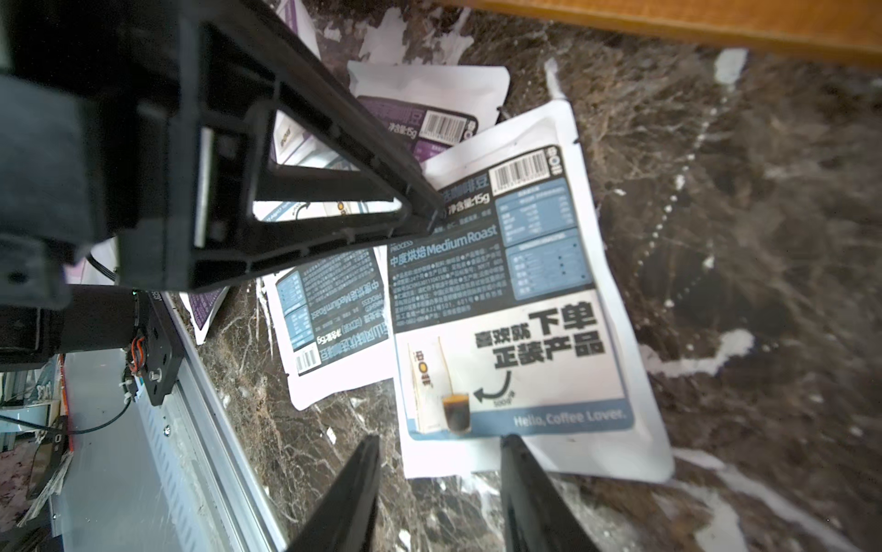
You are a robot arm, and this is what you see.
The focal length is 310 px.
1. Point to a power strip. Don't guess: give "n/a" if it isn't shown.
n/a
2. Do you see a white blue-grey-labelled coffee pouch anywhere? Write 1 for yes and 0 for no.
1
